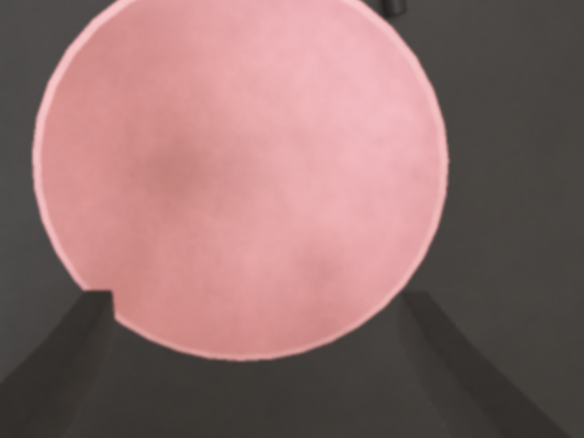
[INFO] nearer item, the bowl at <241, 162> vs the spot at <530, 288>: The bowl at <241, 162>.
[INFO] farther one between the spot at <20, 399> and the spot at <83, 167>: The spot at <83, 167>.
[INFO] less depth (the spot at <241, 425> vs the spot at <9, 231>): The spot at <9, 231>.
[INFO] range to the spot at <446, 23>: 9.1 in.
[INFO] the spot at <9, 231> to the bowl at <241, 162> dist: 5.2 in.
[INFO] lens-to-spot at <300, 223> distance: 10.2 in.
